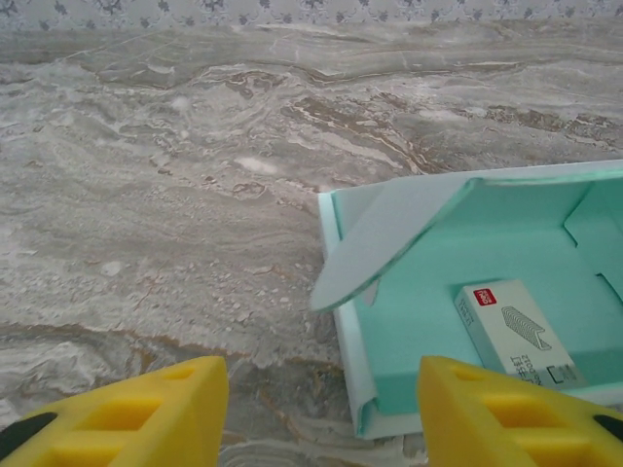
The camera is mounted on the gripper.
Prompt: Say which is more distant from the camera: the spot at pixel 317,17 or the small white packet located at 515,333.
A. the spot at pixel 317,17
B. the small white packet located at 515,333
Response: A.

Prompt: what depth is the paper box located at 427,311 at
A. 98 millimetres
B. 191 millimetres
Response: B.

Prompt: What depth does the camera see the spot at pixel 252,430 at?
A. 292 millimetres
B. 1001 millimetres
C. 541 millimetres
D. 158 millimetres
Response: D.

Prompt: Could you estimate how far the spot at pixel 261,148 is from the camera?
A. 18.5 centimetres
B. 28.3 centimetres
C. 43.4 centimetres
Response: B.

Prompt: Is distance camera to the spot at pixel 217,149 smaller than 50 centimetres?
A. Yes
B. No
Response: A.

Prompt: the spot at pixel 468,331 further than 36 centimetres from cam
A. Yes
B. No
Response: B.

